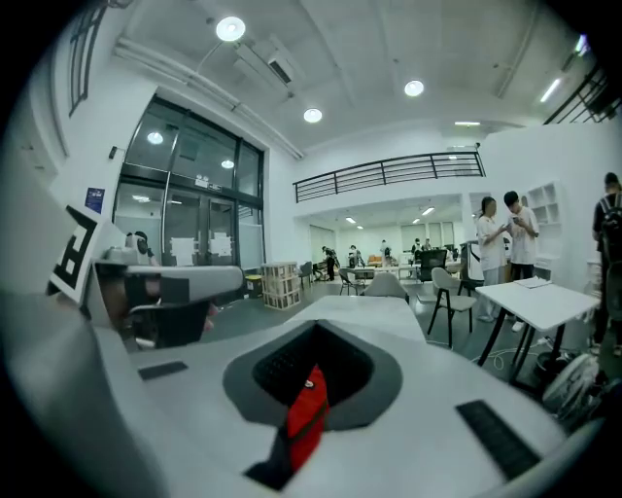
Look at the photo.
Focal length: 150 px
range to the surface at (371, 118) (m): 3.402
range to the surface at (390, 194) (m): 3.807
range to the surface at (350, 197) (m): 4.334
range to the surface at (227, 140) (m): 3.184
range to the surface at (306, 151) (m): 4.959
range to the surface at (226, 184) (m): 3.228
